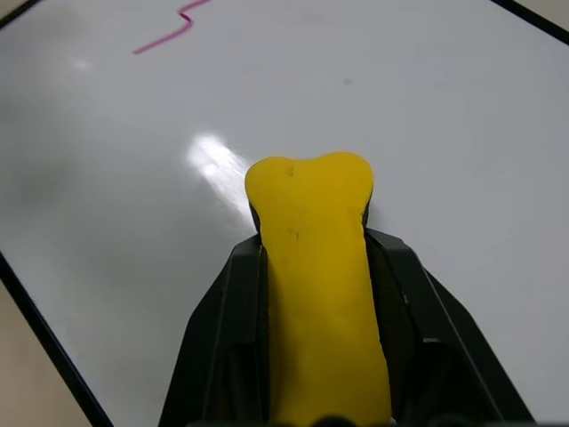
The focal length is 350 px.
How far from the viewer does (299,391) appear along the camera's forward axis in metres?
0.074

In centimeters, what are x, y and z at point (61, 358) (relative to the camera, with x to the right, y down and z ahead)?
(-7.2, 4.8, 11.5)

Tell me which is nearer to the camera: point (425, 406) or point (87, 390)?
point (425, 406)

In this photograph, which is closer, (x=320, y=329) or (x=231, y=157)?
(x=320, y=329)

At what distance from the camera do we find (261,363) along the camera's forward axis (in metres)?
0.065

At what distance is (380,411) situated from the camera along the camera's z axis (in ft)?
0.235

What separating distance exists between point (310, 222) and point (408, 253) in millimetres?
25

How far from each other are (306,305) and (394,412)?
0.028 meters

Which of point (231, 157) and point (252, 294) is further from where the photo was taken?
point (231, 157)

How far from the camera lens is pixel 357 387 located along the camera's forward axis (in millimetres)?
73

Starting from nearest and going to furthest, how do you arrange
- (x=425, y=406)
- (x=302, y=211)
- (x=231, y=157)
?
(x=425, y=406) < (x=302, y=211) < (x=231, y=157)

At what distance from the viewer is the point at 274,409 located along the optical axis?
0.242ft

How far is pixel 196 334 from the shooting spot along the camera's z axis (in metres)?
0.065

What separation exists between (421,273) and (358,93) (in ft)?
0.313

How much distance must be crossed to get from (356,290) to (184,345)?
40 mm

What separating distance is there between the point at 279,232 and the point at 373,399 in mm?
43

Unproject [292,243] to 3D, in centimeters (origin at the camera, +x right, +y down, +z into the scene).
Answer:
(0.3, 0.8, 8.8)

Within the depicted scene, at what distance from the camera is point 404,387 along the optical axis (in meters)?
0.067

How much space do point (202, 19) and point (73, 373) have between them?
6.40 inches

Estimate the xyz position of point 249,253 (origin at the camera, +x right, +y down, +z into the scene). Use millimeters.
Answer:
(-7, 9, 83)

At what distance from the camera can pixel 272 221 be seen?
9.2 cm

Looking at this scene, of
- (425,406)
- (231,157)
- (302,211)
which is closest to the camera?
(425,406)

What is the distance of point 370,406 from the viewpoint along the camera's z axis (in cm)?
7.2
